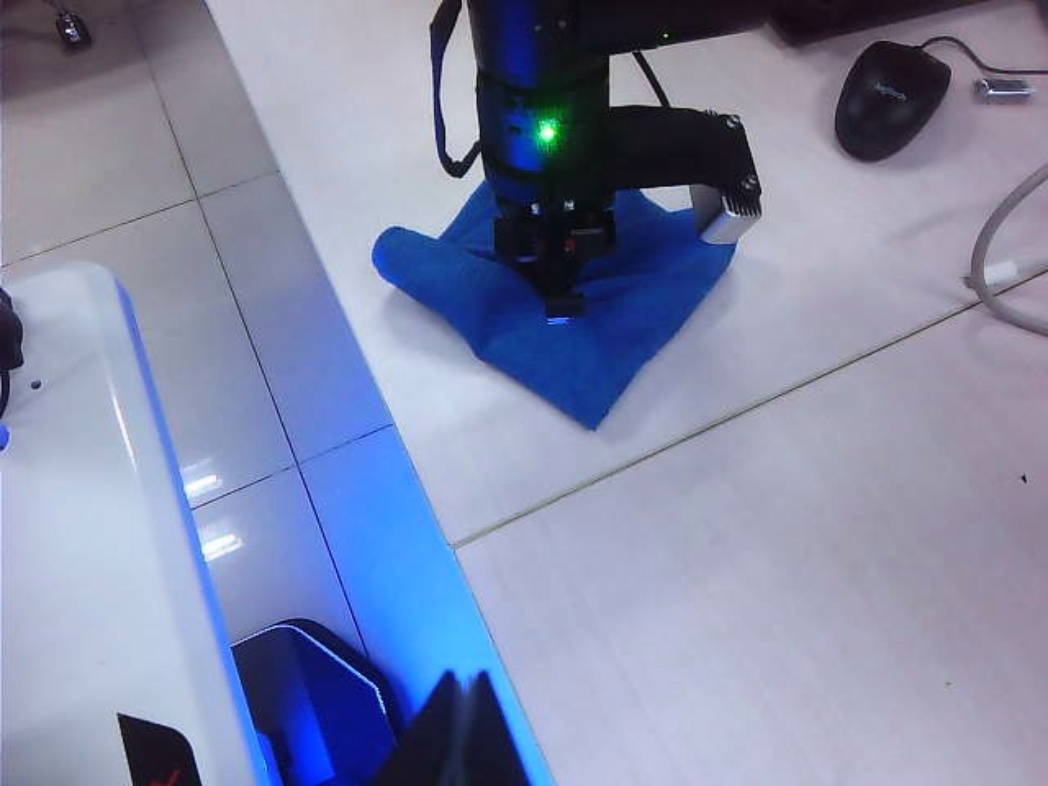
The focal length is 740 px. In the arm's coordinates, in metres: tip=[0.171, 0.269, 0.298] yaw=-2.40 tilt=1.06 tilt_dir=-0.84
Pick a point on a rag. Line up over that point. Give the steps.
Rag: at (614, 351)
Going straight down, the gripper lands at: (503, 772)
Error right in the image ~ 0.053 m
Error up in the image ~ 0.212 m
Image right, in the arm's axes = (cos(yaw), sin(yaw)) = (cos(-2.40), sin(-2.40)) = (-0.737, -0.675)
Image up, in the arm's axes = (-sin(yaw), cos(yaw)) = (0.675, -0.737)
Move = error right * image right + error up * image up = 0.053 * (-0.737, -0.675) + 0.212 * (0.675, -0.737) = (0.104, -0.192) m
Target = tip + move = (0.171, 0.269) + (0.104, -0.192) = (0.275, 0.077) m
Length of the move = sqrt(0.104**2 + (-0.192)**2) = 0.218 m
Lined up before the move (within 0.02 m)? 0.218 >= 0.02, so no
